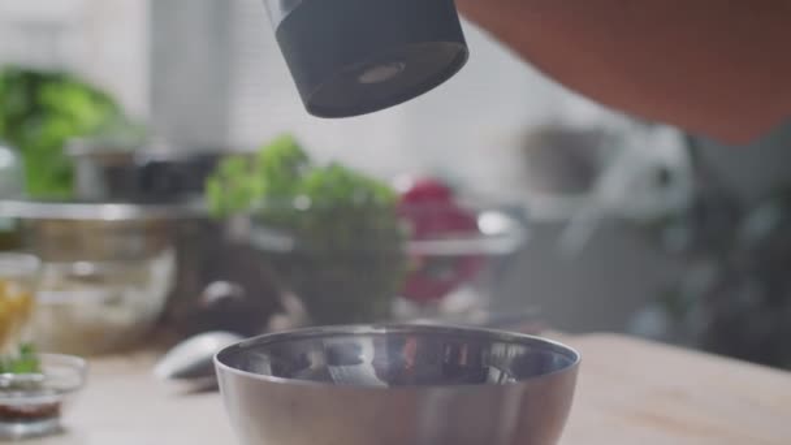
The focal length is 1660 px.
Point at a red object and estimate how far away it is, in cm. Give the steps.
Pixel: (437, 225)
Endpoints: (432, 180), (441, 298)
Apparent span = √((441 - 432)² + (298 - 180)²) = 118 px
Actual span ≈ 9.6 cm
Distance = focal length × actual span / apparent span = 1660 × 9.6 / 118 = 135.1 cm
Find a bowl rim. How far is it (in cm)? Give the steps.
Pixel: (385, 331)
Endpoints: (214, 357), (578, 351)
Apparent span = √((578 - 214)² + (357 - 351)²) = 364 px
Actual span ≈ 18.8 cm
Distance = focal length × actual span / apparent span = 1660 × 18.8 / 364 = 85.7 cm
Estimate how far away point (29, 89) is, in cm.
172.4
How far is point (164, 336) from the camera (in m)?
1.272
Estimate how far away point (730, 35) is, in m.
1.004
